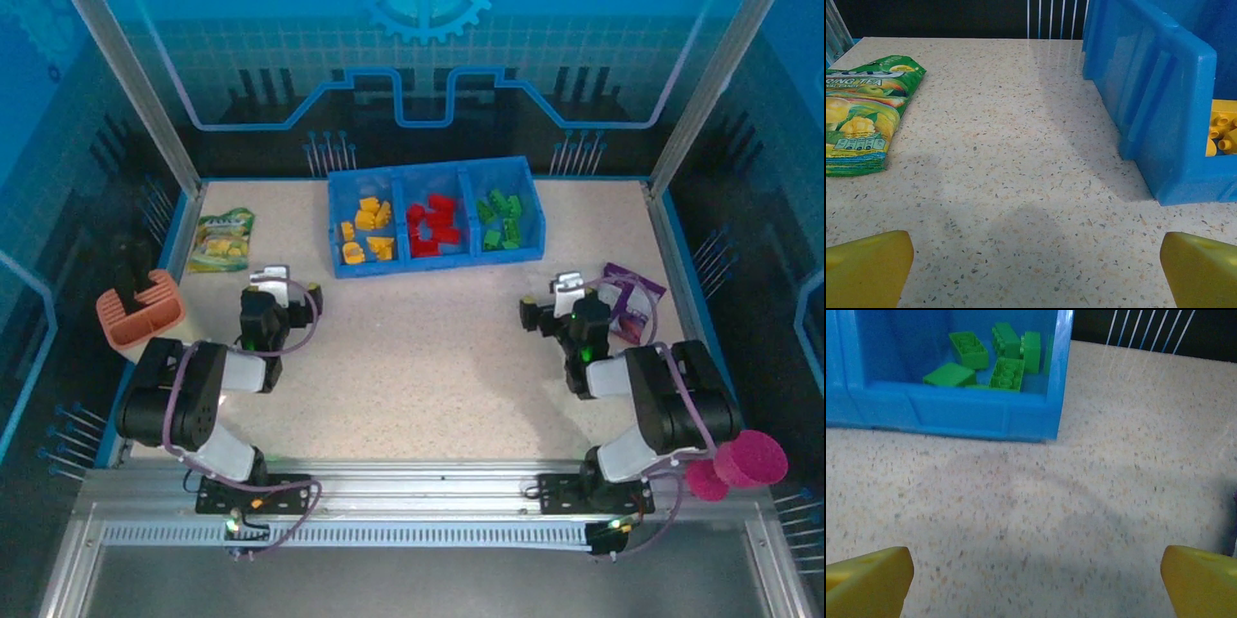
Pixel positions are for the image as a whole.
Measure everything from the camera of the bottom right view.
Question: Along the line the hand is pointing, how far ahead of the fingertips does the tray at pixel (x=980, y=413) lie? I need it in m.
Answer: 0.11 metres more.

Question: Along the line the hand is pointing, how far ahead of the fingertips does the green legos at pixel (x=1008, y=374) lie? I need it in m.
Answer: 0.21 metres more.

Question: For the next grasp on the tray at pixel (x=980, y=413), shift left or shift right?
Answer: Left, I think.

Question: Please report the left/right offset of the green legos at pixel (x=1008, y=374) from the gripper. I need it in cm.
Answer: It comes to 3 centimetres to the left.

